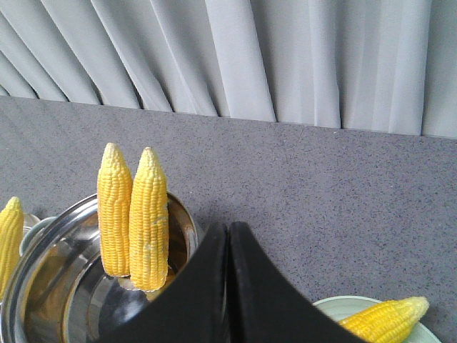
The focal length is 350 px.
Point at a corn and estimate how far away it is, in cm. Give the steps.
Pixel: (115, 176)
Edges: (114, 143), (114, 276)
Size in pixels = 276 − 143 = 133 px
Physical size ≈ 17.6 cm
Depth = focal length × physical size / size in pixels = 350 × 17.6 / 133 = 46.3 cm
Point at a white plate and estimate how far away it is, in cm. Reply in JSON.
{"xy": [338, 307], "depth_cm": 42.2}
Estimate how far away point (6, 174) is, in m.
0.803
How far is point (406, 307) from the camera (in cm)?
37.7
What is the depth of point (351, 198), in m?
0.548
